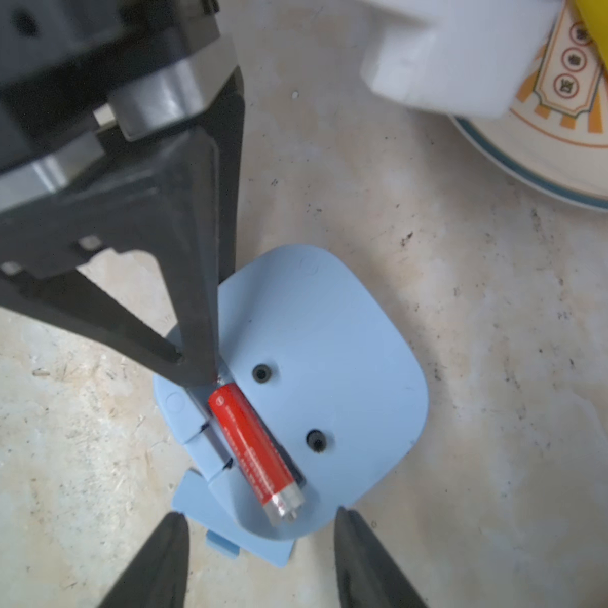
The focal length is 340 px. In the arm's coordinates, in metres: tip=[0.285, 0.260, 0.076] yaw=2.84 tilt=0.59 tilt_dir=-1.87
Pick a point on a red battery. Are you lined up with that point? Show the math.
Red battery: at (252, 448)
Spot straight below the gripper: (265, 487)
Gap right in the picture: about -0.005 m
Gap up in the picture: about 0.012 m
Picture right, in the arm's axes = (cos(yaw), sin(yaw)) = (cos(2.84), sin(2.84)) = (-0.955, 0.297)
Picture up, in the arm's axes = (-sin(yaw), cos(yaw)) = (-0.297, -0.955)
Move = gap right * picture right + gap up * picture up = -0.005 * (-0.955, 0.297) + 0.012 * (-0.297, -0.955) = (0.001, -0.013) m
Goal = tip + move = (0.285, 0.260) + (0.001, -0.013) = (0.286, 0.247) m
Length of the move = sqrt(0.001^2 + (-0.013)^2) = 0.013 m
Lined up (within 0.02 m)? 0.013 < 0.02, so yes
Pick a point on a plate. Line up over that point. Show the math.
Plate: at (573, 174)
Spot straight below the gripper: (265, 487)
Gap right in the picture: about 0.137 m
Gap up in the picture: about 0.120 m
Picture right, in the arm's axes = (cos(yaw), sin(yaw)) = (cos(2.84), sin(2.84)) = (-0.955, 0.297)
Picture up, in the arm's axes = (-sin(yaw), cos(yaw)) = (-0.297, -0.955)
Move = gap right * picture right + gap up * picture up = 0.137 * (-0.955, 0.297) + 0.120 * (-0.297, -0.955) = (-0.166, -0.074) m
Goal = tip + move = (0.285, 0.260) + (-0.166, -0.074) = (0.119, 0.186) m
Length of the move = sqrt((-0.166)^2 + (-0.074)^2) = 0.182 m
Lined up to begin with (within 0.02 m)? 0.182 >= 0.02, so no
